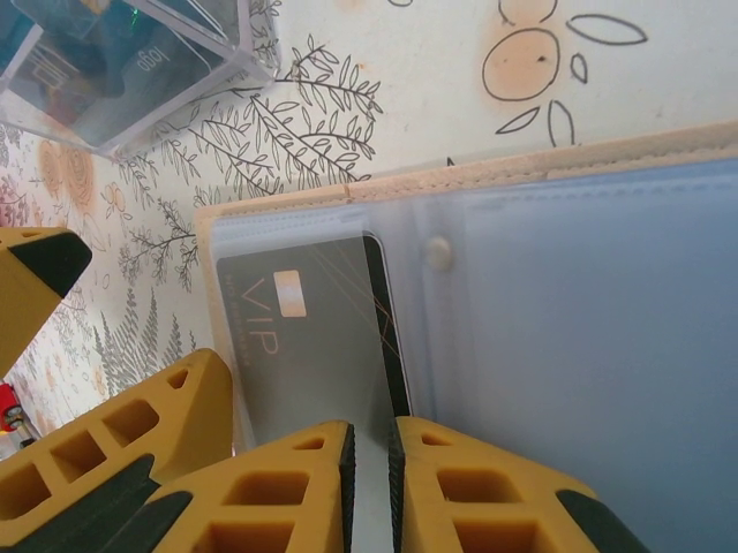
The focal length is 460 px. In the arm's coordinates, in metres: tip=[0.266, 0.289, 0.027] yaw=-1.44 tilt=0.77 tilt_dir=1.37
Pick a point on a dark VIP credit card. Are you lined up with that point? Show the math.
Dark VIP credit card: pixel (306, 333)
Spot straight below the gripper: (389, 430)
Offset right in the picture ~ -0.023 m
Offset up in the picture ~ 0.017 m
Picture right, in the arm's axes = (cos(yaw), sin(yaw)) = (cos(-1.44), sin(-1.44)) = (0.130, -0.991)
Picture up, in the arm's axes = (-sin(yaw), cos(yaw)) = (0.991, 0.130)
Move = offset right * picture right + offset up * picture up = -0.023 * (0.130, -0.991) + 0.017 * (0.991, 0.130) = (0.014, 0.025) m
Goal = tip + move = (0.266, 0.289) + (0.014, 0.025) = (0.280, 0.314) m
Distance to move = sqrt(0.014**2 + 0.025**2) = 0.029 m
Lined up (within 0.02 m)? 0.029 >= 0.02, so no
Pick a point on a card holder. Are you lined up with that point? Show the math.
Card holder: pixel (601, 346)
Spot straight below the gripper: (389, 430)
Offset right in the picture ~ 0.039 m
Offset up in the picture ~ 0.028 m
Picture right, in the arm's axes = (cos(yaw), sin(yaw)) = (cos(-1.44), sin(-1.44)) = (0.130, -0.991)
Picture up, in the arm's axes = (-sin(yaw), cos(yaw)) = (0.991, 0.130)
Move = offset right * picture right + offset up * picture up = 0.039 * (0.130, -0.991) + 0.028 * (0.991, 0.130) = (0.033, -0.035) m
Goal = tip + move = (0.266, 0.289) + (0.033, -0.035) = (0.299, 0.254) m
Distance to move = sqrt(0.033**2 + (-0.035)**2) = 0.048 m
Lined up (within 0.02 m)? 0.048 >= 0.02, so no
